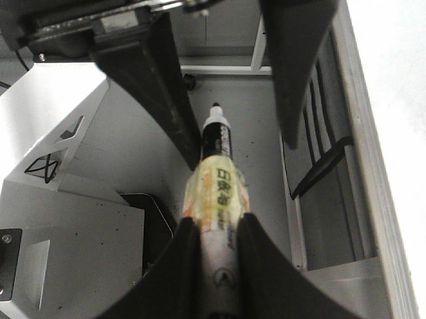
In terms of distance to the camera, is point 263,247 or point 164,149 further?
point 164,149

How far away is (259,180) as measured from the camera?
1138 millimetres

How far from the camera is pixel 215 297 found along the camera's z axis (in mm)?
88

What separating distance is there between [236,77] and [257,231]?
125.5cm

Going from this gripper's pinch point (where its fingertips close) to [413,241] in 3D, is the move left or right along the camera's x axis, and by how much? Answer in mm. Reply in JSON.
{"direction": "right", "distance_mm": 151}

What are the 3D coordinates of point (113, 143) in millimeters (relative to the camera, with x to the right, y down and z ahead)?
(-379, -32, 1210)

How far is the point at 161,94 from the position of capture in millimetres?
125

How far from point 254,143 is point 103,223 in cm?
66.2

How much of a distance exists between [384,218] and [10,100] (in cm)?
46.3

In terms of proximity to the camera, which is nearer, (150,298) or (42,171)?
(150,298)

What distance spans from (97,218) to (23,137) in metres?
0.284

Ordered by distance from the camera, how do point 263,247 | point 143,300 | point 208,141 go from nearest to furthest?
point 143,300 → point 263,247 → point 208,141

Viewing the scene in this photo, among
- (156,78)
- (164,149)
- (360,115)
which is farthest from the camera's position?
(164,149)

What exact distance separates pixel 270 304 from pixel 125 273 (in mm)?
750

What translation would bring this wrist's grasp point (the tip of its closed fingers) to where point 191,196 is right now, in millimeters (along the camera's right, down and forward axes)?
(-10, -14, 13)

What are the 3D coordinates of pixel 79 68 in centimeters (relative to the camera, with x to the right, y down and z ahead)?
(-18.6, -11.4, 44.8)

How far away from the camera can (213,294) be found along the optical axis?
8.9 centimetres

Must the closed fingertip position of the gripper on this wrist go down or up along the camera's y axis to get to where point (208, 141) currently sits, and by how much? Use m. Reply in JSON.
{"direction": "up", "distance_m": 0.037}

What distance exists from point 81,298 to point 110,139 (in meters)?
0.728

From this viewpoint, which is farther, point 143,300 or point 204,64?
point 204,64

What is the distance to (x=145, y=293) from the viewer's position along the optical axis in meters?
0.070

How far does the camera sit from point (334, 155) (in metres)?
0.462

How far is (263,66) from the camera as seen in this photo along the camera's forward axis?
1257 mm

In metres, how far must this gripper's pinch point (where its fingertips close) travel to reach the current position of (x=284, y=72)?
0.067

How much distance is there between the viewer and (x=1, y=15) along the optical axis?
4.67 inches

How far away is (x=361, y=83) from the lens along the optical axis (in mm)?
319

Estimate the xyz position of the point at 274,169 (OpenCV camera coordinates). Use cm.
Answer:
(20.6, 5.9, 115.3)
